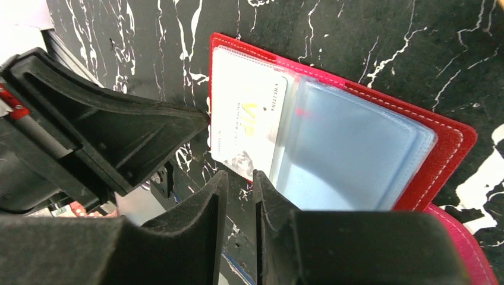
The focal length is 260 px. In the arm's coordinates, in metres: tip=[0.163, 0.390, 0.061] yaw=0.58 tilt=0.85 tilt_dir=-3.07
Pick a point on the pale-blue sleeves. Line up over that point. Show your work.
Pale-blue sleeves: pixel (351, 154)
Where the gripper would land: (276, 153)
Offset right in the picture ≈ 0.049 m
Offset up in the picture ≈ 0.020 m
Picture right, in the arm's axes = (cos(yaw), sin(yaw)) = (cos(0.58), sin(0.58)) = (0.836, 0.548)
Picture up, in the arm's axes = (-sin(yaw), cos(yaw)) = (-0.548, 0.836)
Move = offset right × picture right + offset up × picture up = 0.049 × (0.836, 0.548) + 0.020 × (-0.548, 0.836) = (0.030, 0.044) m
Goal = tip + move = (0.163, 0.390) + (0.030, 0.044) = (0.193, 0.434) m
Distance to move = √(0.030² + 0.044²) = 0.053 m
Already lined up (within 0.02 m)? 0.053 ≥ 0.02, so no
